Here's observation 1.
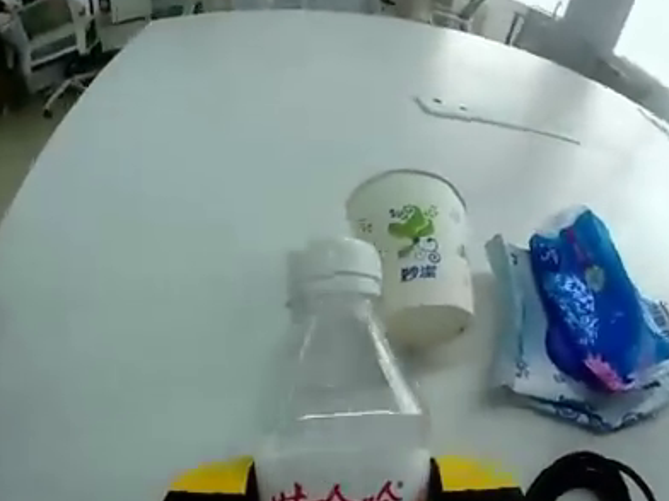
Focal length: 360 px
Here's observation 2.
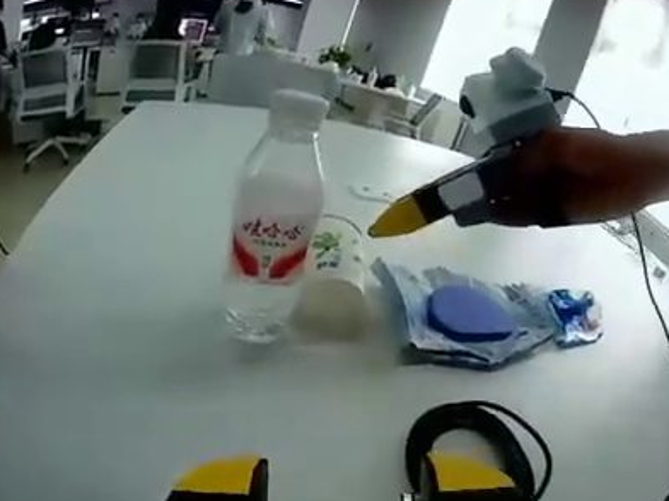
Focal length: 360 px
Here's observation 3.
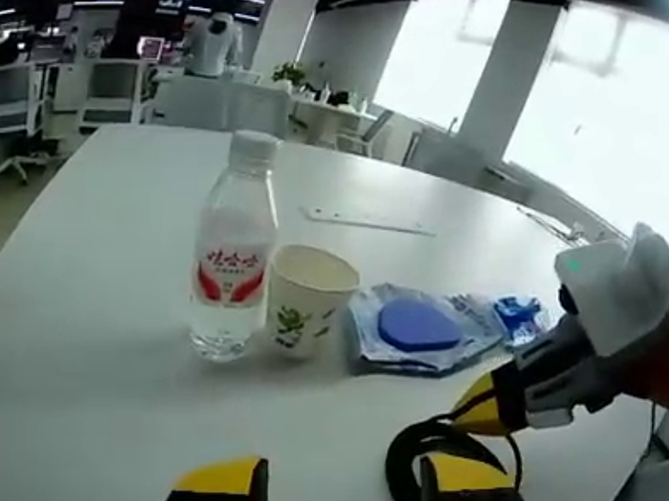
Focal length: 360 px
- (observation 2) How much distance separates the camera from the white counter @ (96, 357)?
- Approximately 8.0 in.
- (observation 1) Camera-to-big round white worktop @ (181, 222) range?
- Approximately 9.4 in.
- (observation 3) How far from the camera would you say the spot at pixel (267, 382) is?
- Approximately 10.5 in.
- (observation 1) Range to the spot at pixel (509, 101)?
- Approximately 19.7 in.
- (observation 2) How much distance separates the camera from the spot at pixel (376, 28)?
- Approximately 216.0 in.
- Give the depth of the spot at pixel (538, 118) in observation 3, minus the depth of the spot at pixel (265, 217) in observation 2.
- 97.4 in.
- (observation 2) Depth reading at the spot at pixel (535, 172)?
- Approximately 9.4 in.
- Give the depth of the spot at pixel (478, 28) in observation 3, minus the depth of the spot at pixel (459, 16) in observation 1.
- 32.5 in.
